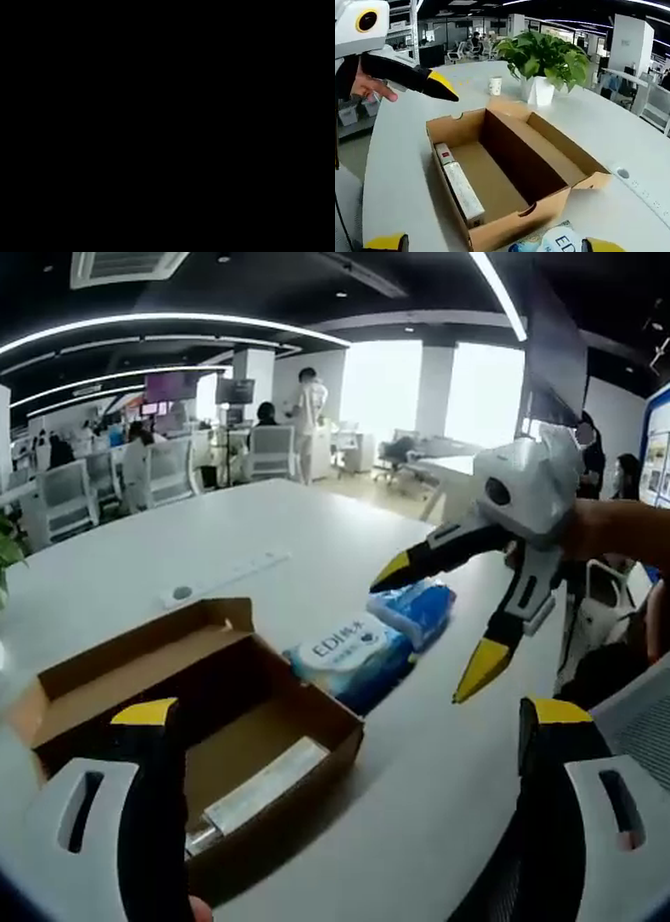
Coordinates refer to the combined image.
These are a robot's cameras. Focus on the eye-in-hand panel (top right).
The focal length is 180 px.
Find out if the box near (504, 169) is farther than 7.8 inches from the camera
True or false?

true

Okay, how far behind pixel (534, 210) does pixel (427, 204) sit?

3.3 inches

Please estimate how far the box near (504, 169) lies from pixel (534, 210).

7.0 inches

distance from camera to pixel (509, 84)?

40.0 inches

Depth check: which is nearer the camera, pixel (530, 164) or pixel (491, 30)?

pixel (530, 164)

